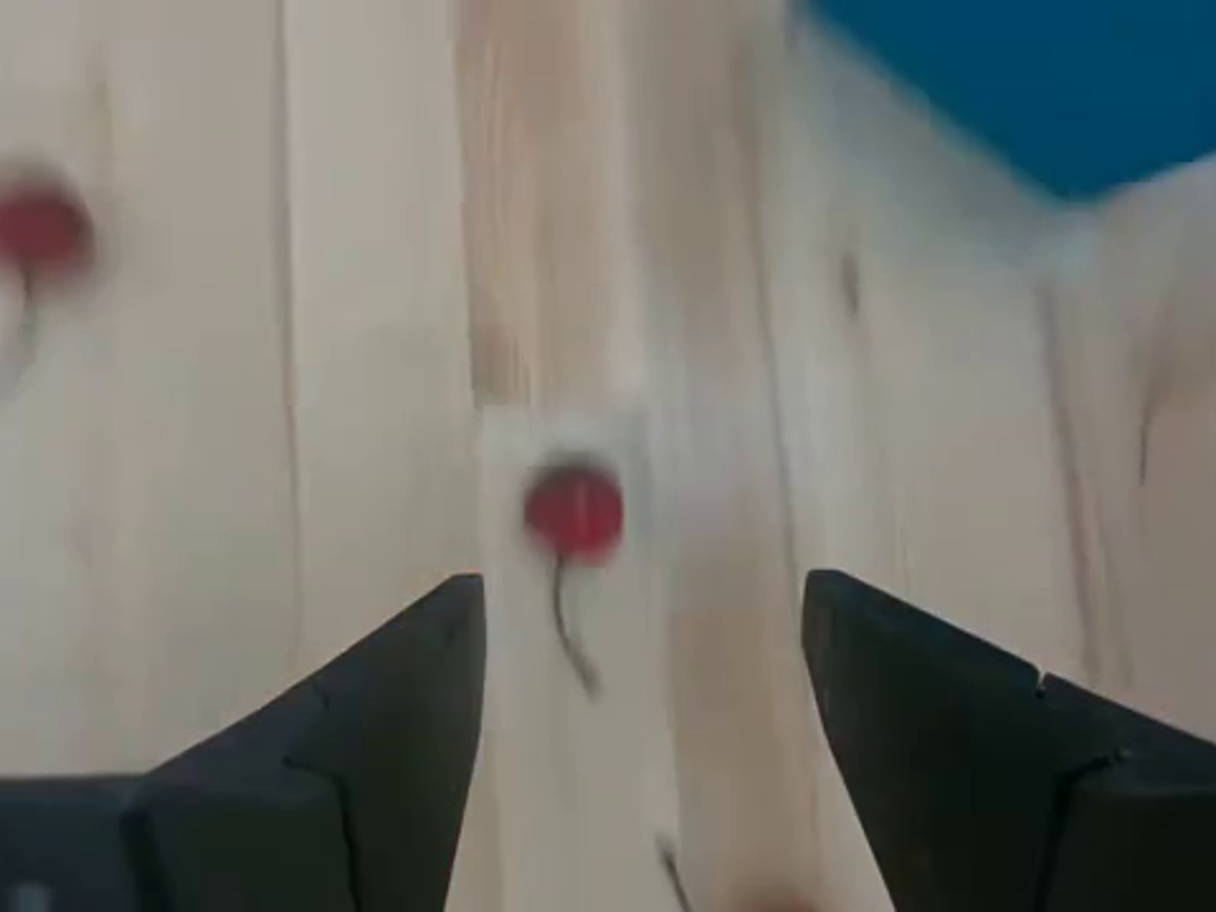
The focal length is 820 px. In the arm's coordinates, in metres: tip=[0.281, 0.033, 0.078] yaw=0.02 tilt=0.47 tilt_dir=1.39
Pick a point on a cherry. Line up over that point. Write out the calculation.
Cherry: pixel (573, 510)
Where the gripper would land: (572, 572)
Offset right in the picture ≈ -0.002 m
Offset up in the picture ≈ 0.014 m
Picture right, in the arm's axes = (cos(yaw), sin(yaw)) = (cos(0.02), sin(0.02)) = (1.000, 0.020)
Picture up, in the arm's axes = (-sin(yaw), cos(yaw)) = (-0.020, 1.000)
Move = offset right × picture right + offset up × picture up = -0.002 × (1.000, 0.020) + 0.014 × (-0.020, 1.000) = (-0.002, 0.014) m
Goal = tip + move = (0.281, 0.033) + (-0.002, 0.014) = (0.279, 0.047) m
Length of the move = √((-0.002)² + 0.014²) = 0.014 m
Lined up to begin with (within 0.02 m)? 0.014 < 0.02, so yes
